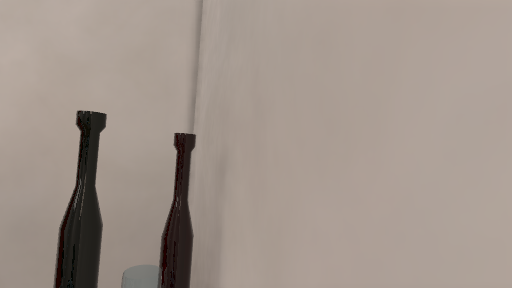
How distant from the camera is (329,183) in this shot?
219 mm

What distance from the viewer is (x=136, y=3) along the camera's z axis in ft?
3.016

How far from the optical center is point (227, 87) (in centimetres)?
55.7

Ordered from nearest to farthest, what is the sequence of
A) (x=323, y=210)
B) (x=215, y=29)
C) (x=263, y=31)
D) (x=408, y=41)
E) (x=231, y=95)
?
(x=408, y=41) < (x=323, y=210) < (x=263, y=31) < (x=231, y=95) < (x=215, y=29)

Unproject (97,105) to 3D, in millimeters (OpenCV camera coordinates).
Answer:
(-492, -120, 872)

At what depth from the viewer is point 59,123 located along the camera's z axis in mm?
836

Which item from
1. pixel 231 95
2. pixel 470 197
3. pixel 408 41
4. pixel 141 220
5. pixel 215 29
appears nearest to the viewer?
pixel 470 197

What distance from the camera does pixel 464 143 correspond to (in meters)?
0.127

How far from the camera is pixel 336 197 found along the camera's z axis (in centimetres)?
21.0

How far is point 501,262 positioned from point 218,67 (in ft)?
2.022

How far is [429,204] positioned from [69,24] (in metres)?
1.042

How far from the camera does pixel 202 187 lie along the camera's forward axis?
73.0 cm

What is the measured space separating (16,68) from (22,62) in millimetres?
23

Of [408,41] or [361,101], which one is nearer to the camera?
[408,41]

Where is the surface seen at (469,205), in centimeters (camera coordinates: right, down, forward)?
(9.3, 2.7, 12.3)

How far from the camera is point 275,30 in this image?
13.61 inches

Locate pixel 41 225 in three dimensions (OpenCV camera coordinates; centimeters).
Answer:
(-62.1, 23.6, 81.4)

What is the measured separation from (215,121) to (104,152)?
1.489 ft

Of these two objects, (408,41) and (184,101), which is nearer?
(408,41)

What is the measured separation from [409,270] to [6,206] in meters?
1.014

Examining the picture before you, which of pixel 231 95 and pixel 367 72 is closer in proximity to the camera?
pixel 367 72

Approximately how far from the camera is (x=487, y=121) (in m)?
0.119

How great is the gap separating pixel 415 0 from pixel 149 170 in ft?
2.937
